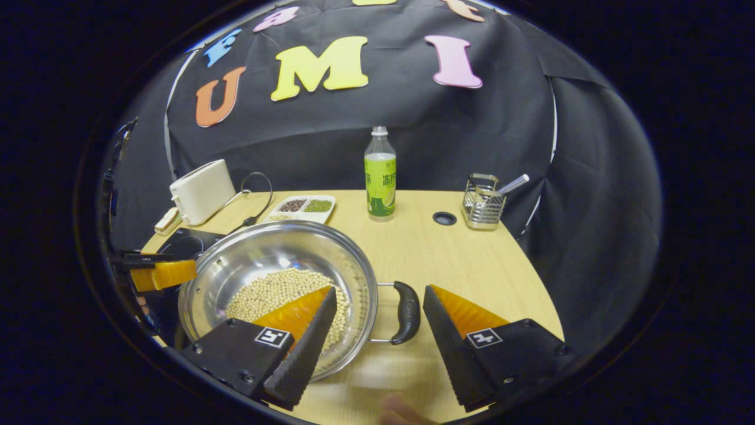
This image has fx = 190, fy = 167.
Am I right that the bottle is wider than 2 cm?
Yes.

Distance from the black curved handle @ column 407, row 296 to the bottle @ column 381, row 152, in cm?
~27.7 cm.

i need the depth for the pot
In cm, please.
~27.5 cm.

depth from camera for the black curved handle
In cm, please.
~17.4 cm.

